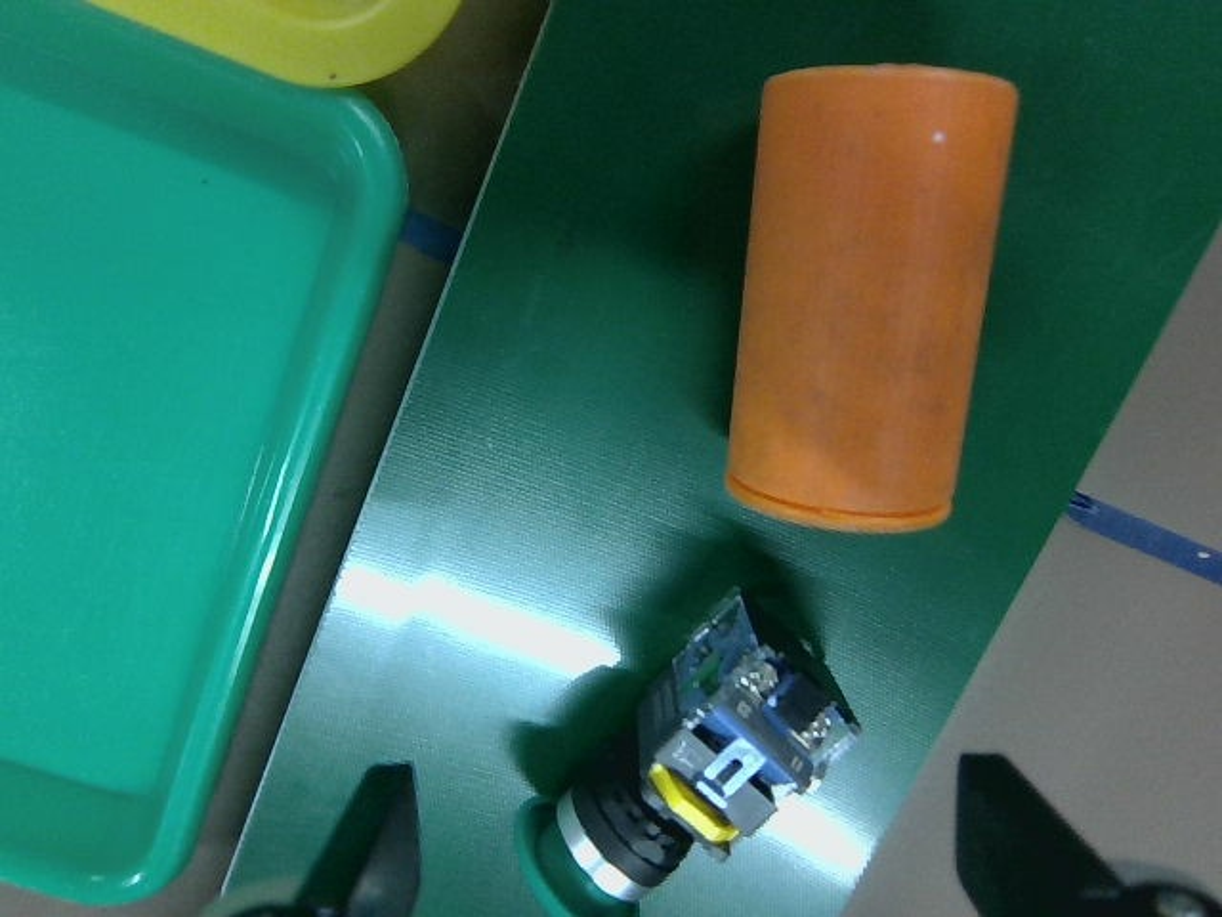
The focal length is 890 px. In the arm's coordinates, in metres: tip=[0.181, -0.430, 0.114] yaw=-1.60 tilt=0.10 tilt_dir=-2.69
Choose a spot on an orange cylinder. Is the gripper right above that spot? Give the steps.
Orange cylinder: pixel (881, 163)
Going straight down, the gripper lands at: (665, 707)
Error right in the picture ≈ 0.035 m
Error up in the picture ≈ 0.106 m
Picture right, in the arm's axes = (cos(yaw), sin(yaw)) = (cos(-1.60), sin(-1.60)) = (-0.029, -1.000)
Picture up, in the arm's axes = (-sin(yaw), cos(yaw)) = (1.000, -0.029)
Move = error right * picture right + error up * picture up = 0.035 * (-0.029, -1.000) + 0.106 * (1.000, -0.029) = (0.105, -0.038) m
New position = tip + move = (0.181, -0.430) + (0.105, -0.038) = (0.286, -0.468) m
Distance to move = sqrt(0.105^2 + (-0.038)^2) = 0.112 m
Lined up (within 0.02 m)? 0.112 >= 0.02, so no
